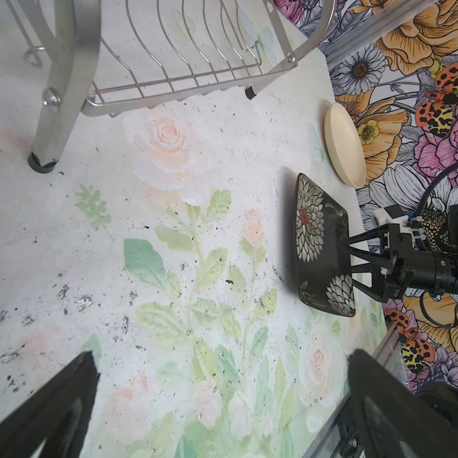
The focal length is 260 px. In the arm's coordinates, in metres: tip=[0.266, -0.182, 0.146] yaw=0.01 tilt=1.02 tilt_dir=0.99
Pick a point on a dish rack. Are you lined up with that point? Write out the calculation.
Dish rack: at (199, 56)
Going straight down, the gripper lands at: (95, 341)
Offset right in the image ≈ 0.079 m
Offset up in the image ≈ 0.312 m
Image right, in the arm's axes = (cos(yaw), sin(yaw)) = (cos(0.01), sin(0.01)) = (1.000, 0.010)
Image up, in the arm's axes = (-sin(yaw), cos(yaw)) = (-0.010, 1.000)
Move = offset right × image right + offset up × image up = 0.079 × (1.000, 0.010) + 0.312 × (-0.010, 1.000) = (0.076, 0.313) m
New position = tip + move = (0.266, -0.182) + (0.076, 0.313) = (0.342, 0.131) m
Length of the move = √(0.076² + 0.313²) = 0.322 m
Lined up (within 0.02 m)? 0.322 ≥ 0.02, so no
